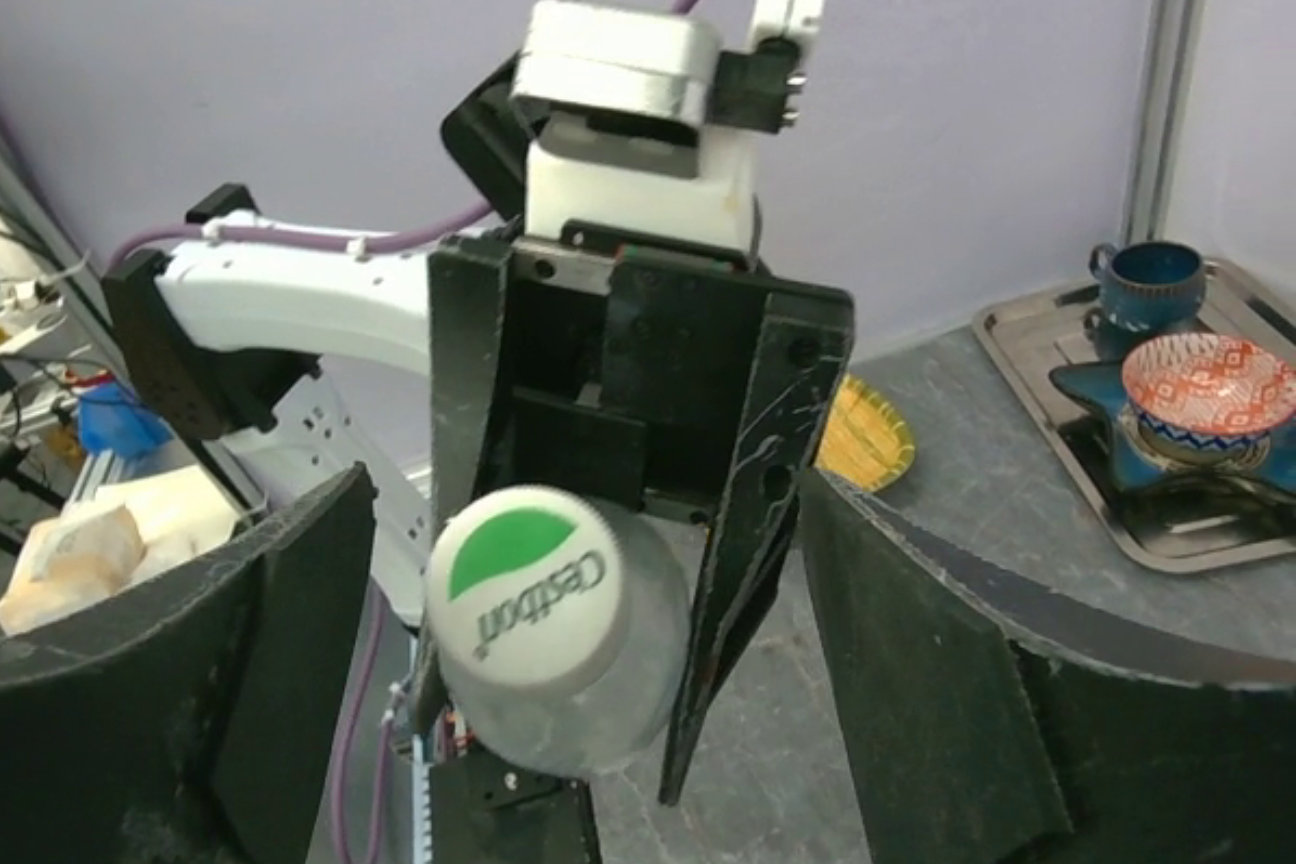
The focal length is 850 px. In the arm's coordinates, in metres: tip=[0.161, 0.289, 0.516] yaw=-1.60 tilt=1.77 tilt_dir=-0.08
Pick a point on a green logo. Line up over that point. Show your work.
Green logo: at (519, 538)
Spot straight below the gripper: (642, 637)
Gap right in the picture ≈ -0.009 m
Gap up in the picture ≈ -0.016 m, after correcting for the viewing angle (in raw pixels, the point is above the landing spot)
Picture right, in the arm's axes = (cos(yaw), sin(yaw)) = (cos(-1.60), sin(-1.60)) = (-0.029, -1.000)
Picture up, in the arm's axes = (-sin(yaw), cos(yaw)) = (1.000, -0.029)
Move = gap right × picture right + gap up × picture up = -0.009 × (-0.029, -1.000) + (-0.016) × (1.000, -0.029) = (-0.016, 0.009) m
New position = tip + move = (0.161, 0.289) + (-0.016, 0.009) = (0.145, 0.298) m
Length of the move = √((-0.016)² + 0.009²) = 0.018 m
Lined up before moving (within 0.02 m)? 0.018 < 0.02, so yes
